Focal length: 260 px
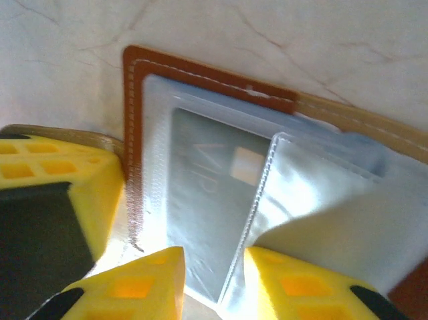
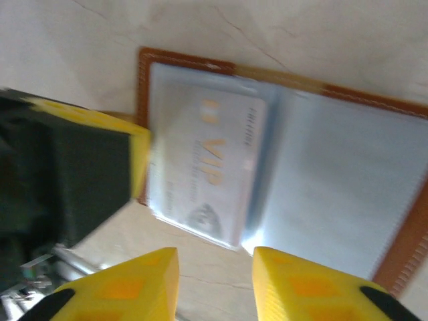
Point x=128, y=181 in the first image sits 0.12 m from the camera.
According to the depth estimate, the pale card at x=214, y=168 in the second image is 0.14 m from the camera.
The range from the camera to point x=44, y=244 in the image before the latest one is 0.08 m.
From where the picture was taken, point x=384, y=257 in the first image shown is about 0.08 m away.
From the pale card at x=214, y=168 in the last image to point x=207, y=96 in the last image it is 0.04 m.
